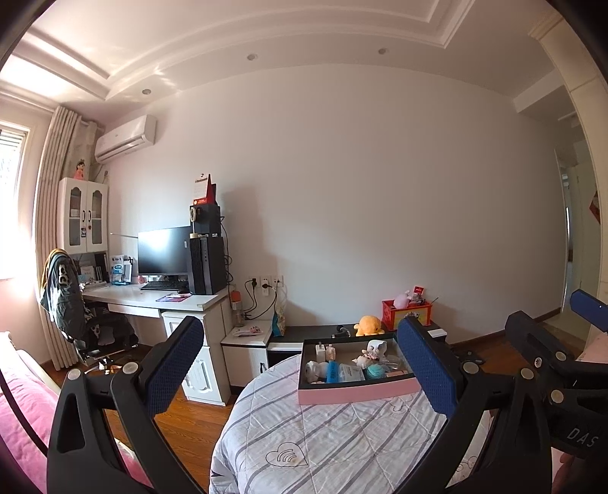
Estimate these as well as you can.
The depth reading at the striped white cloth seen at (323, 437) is 0.3 m.
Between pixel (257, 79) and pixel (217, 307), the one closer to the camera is pixel (217, 307).
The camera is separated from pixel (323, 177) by 1.7 m.
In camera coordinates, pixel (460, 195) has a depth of 1.6 m.
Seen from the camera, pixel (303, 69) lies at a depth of 1.6 m.
